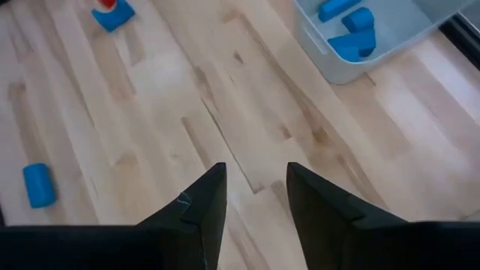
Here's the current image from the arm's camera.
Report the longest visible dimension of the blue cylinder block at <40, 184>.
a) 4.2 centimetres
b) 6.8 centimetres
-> b
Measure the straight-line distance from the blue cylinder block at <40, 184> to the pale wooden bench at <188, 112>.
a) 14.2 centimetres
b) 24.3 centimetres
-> b
